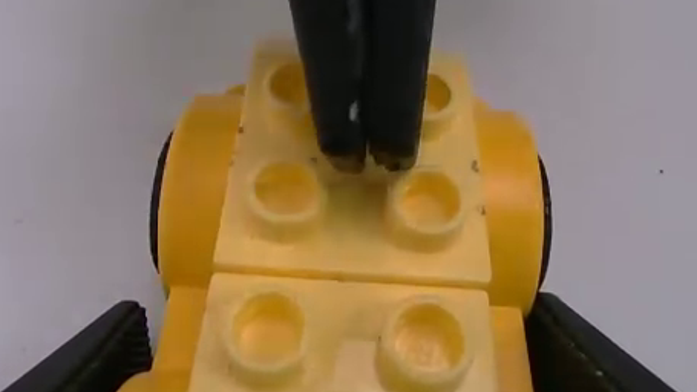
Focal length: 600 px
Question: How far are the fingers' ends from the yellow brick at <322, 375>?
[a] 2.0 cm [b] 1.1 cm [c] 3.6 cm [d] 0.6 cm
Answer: [c]

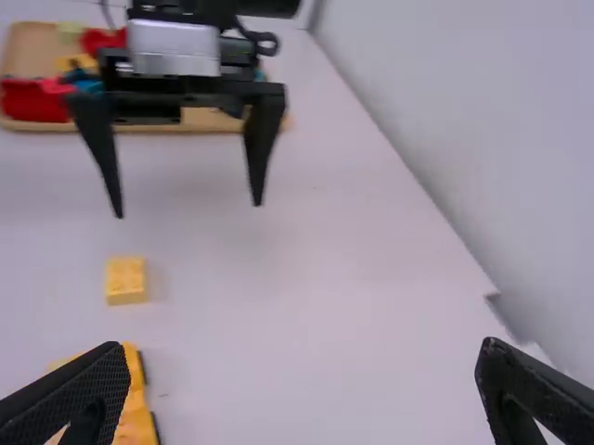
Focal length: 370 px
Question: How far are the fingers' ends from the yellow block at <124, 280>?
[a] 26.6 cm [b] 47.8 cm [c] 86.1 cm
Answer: [a]

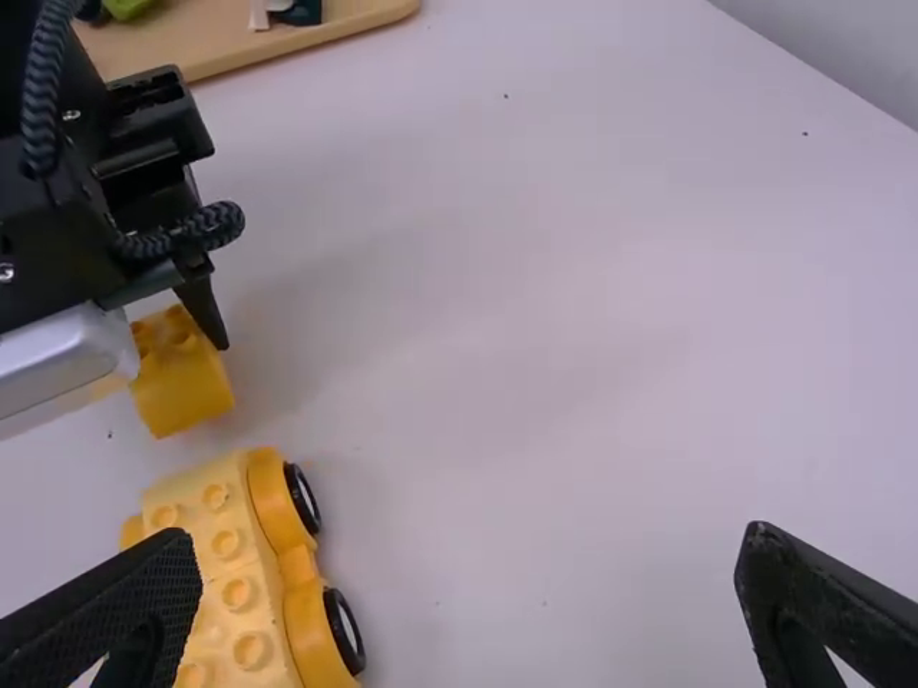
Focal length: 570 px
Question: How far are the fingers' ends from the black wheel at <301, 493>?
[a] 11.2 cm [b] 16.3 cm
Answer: [a]

